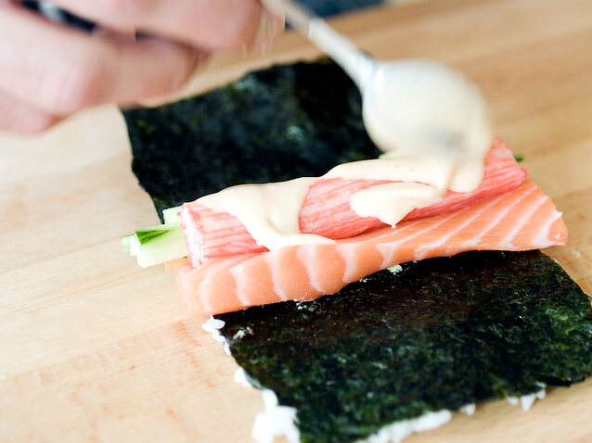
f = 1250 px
How long is the salmon slice near x=369, y=253 in metres? A rough figure will do. Number only.
0.11
Please report the distance between the lens and the nori sheet near x=385, y=309. [metres] A rough figure will do. Number only.
0.37
